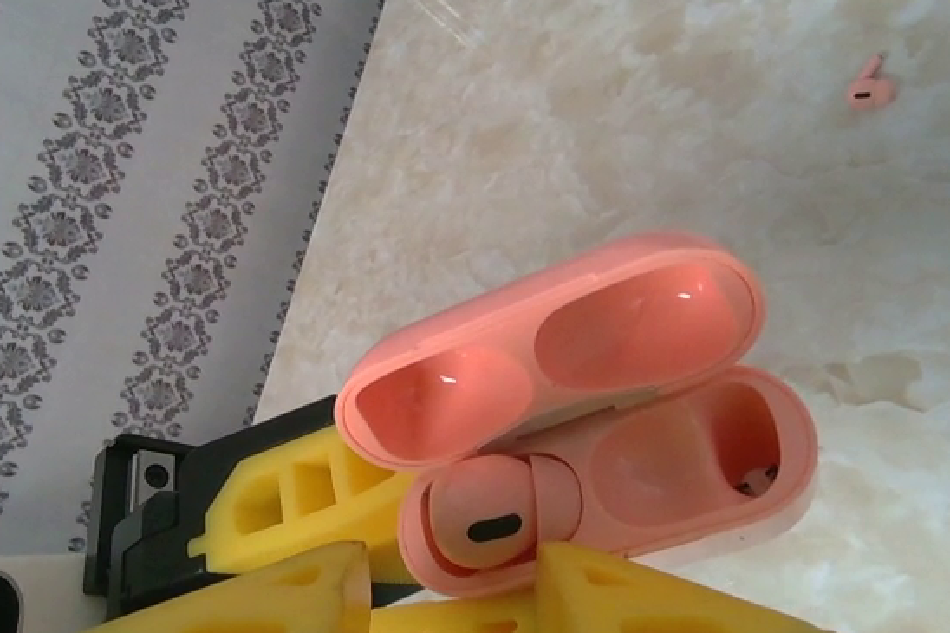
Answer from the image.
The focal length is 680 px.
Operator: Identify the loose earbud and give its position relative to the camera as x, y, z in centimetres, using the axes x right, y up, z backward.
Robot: (22.2, 12.1, -35.9)
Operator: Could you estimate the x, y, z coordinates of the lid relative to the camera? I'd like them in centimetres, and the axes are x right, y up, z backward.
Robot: (1.5, -0.1, -9.0)
